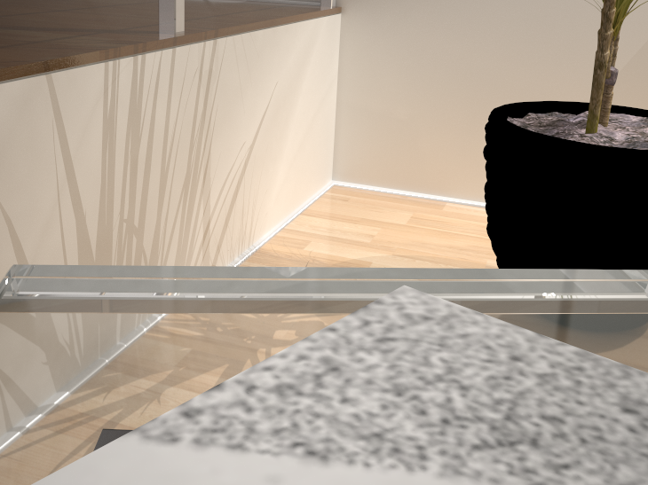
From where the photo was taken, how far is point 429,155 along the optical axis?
1.90 m

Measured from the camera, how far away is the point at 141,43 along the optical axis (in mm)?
1038

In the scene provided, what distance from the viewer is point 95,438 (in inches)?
12.3

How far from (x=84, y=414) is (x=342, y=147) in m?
1.67

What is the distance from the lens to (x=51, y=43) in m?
1.00

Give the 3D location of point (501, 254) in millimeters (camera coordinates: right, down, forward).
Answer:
(286, 19, 1275)

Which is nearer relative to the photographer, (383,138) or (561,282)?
(561,282)

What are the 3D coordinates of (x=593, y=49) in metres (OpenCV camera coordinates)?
(0.59, -0.43, 1.69)

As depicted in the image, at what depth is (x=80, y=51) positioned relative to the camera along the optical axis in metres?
0.93

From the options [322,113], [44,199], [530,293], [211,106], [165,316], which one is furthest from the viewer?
[322,113]

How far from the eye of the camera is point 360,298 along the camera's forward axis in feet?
1.45

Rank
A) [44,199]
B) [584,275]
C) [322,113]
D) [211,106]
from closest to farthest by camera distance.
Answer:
1. [584,275]
2. [44,199]
3. [211,106]
4. [322,113]

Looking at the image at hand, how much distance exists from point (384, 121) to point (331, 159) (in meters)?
0.17

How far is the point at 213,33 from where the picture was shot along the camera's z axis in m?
1.23

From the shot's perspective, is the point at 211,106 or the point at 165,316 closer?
the point at 165,316

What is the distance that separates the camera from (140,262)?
1.15 m

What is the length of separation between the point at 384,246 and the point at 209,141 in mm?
487

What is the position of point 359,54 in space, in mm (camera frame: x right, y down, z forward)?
(86, -459, 1867)

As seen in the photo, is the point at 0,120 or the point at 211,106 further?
the point at 211,106

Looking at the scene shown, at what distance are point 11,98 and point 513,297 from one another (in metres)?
0.60

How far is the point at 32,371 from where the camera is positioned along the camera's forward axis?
0.35 m

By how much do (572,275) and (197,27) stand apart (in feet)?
3.02

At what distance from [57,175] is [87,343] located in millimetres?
592
